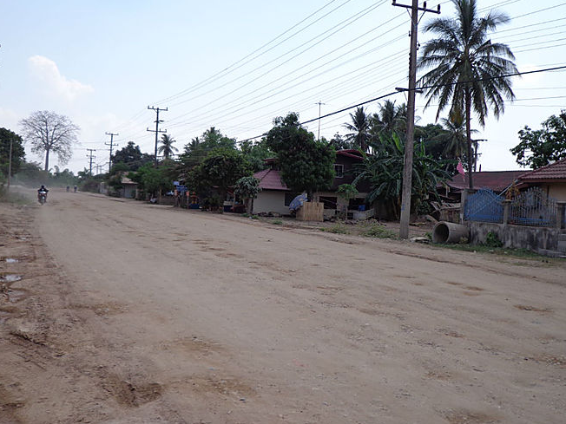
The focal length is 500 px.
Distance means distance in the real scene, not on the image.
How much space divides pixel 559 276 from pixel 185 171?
1564 inches

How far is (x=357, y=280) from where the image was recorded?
9.36 meters

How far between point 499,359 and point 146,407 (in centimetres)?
351

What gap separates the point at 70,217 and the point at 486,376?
22.7 metres

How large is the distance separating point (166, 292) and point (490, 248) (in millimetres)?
13130

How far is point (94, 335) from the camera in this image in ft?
18.2

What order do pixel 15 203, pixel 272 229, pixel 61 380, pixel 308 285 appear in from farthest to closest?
pixel 15 203 > pixel 272 229 > pixel 308 285 > pixel 61 380

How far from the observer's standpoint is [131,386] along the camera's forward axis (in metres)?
4.17

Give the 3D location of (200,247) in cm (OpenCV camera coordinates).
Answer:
(-220, 95, 1342)

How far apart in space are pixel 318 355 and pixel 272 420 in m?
1.51

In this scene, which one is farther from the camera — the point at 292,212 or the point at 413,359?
the point at 292,212

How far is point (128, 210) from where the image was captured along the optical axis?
3358 centimetres

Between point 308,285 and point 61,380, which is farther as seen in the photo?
point 308,285

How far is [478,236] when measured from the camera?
746 inches

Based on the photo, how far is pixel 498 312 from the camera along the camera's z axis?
23.5ft

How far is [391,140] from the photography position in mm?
34759

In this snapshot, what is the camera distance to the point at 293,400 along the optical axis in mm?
3991

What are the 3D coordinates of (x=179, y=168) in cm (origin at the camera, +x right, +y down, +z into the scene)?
(-1006, -420, 4837)

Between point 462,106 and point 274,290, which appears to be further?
point 462,106

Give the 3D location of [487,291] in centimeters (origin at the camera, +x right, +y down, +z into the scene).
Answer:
(352, 138, 876)

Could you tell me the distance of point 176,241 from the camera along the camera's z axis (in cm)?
1472

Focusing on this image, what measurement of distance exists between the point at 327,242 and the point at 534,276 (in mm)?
7412

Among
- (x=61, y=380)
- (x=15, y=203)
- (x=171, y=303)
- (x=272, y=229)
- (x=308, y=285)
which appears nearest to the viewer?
(x=61, y=380)
